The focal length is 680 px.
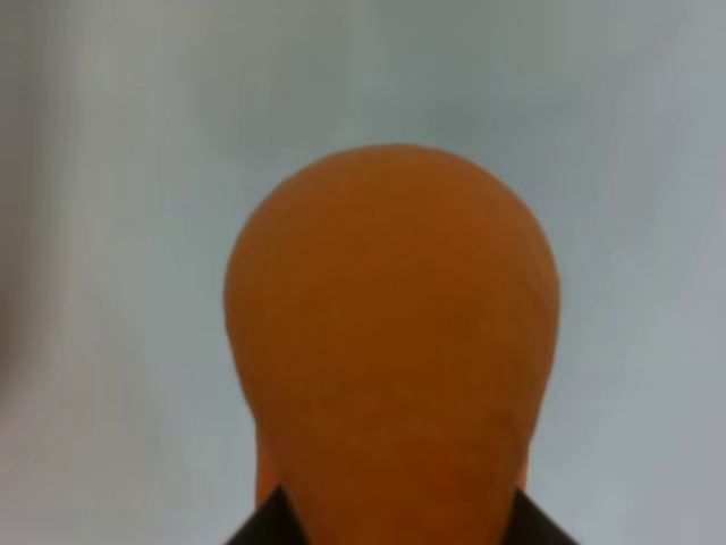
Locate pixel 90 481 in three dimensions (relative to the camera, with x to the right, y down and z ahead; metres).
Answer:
(-0.036, 0.027, 0.093)

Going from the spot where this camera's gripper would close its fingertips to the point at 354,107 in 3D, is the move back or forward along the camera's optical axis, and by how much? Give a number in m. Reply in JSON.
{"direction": "forward", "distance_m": 0.148}

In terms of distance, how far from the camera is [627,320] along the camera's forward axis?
281mm

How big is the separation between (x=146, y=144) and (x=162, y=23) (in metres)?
0.046

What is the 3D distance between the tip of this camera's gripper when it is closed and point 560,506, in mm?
207

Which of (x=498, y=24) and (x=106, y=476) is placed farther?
(x=498, y=24)

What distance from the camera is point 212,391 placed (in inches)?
11.54

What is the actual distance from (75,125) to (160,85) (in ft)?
0.125

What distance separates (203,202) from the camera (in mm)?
277

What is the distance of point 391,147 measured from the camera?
28.6 cm

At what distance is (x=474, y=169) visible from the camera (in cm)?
27.1

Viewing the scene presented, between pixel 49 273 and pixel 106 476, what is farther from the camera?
pixel 49 273

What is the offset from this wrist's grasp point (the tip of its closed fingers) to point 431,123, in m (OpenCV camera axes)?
(0.023, -0.091, 0.149)

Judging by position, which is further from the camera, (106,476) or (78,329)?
(78,329)

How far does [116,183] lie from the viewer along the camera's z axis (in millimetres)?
277

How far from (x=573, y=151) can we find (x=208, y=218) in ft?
0.485

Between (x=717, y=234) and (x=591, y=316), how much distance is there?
58 mm

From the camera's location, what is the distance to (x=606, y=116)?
10.46 inches

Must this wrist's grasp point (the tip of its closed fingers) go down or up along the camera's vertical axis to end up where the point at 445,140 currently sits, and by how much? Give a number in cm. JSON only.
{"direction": "up", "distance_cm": 8.4}

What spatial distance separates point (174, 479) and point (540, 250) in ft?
0.607

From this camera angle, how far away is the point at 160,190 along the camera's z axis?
0.277 meters

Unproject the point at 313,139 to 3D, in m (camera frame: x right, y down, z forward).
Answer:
(-0.019, -0.055, 0.271)

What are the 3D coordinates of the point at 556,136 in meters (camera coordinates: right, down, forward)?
(0.076, -0.055, 0.268)

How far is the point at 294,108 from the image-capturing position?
269 millimetres

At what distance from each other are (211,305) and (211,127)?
0.073 meters
